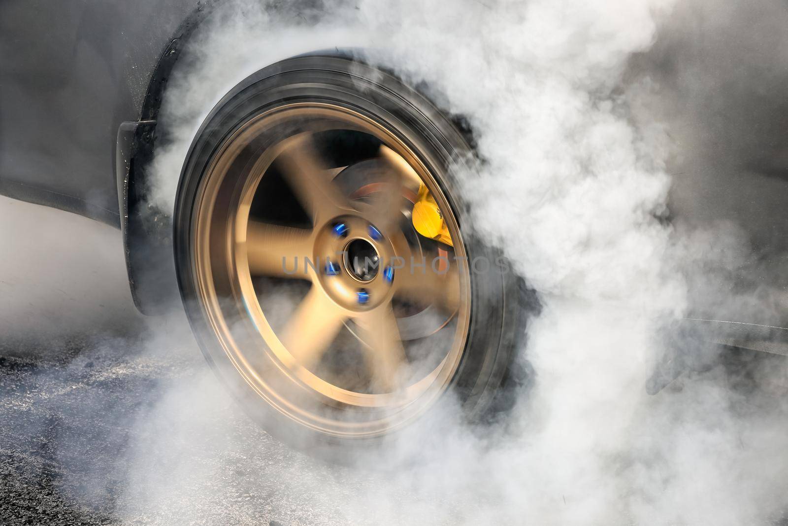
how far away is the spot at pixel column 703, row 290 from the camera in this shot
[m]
1.10 m
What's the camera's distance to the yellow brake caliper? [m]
1.23 m
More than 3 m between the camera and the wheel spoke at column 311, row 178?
no
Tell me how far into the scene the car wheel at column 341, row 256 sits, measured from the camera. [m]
1.32 m
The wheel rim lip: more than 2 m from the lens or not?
no
